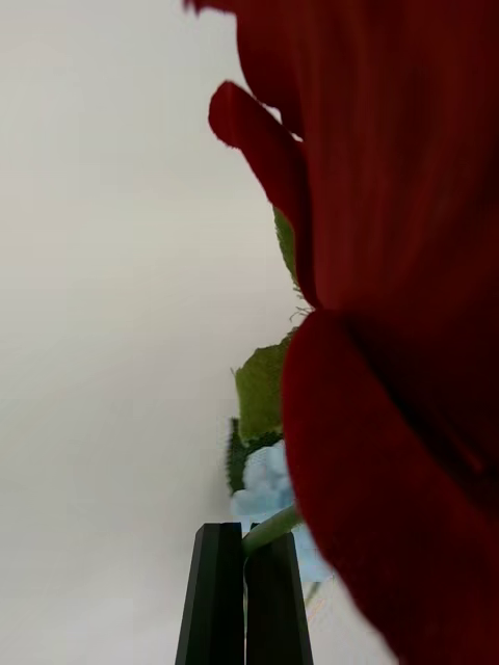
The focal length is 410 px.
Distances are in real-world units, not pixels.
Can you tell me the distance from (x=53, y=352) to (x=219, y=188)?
6.22 inches

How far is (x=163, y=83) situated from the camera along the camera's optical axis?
10.53 inches

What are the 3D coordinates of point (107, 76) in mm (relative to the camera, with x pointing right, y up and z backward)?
(-89, 164, -258)

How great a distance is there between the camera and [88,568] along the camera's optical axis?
0.939 ft

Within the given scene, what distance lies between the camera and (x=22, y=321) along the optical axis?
258mm

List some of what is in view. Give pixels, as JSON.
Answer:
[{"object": "red bloom", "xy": [395, 313]}]

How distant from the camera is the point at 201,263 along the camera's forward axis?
0.939 ft

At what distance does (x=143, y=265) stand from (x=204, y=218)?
5.3cm

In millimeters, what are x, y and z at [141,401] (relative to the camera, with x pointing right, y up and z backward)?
(-73, -48, -285)

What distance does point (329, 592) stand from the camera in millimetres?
344

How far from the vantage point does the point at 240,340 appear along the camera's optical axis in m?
0.300

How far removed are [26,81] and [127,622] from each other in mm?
375

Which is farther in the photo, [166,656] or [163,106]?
[166,656]

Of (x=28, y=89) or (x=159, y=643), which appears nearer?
(x=28, y=89)

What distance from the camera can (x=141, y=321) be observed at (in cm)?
27.9

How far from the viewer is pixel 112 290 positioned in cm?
27.2

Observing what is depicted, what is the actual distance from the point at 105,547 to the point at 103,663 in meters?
0.091

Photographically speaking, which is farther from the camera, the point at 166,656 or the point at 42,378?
the point at 166,656
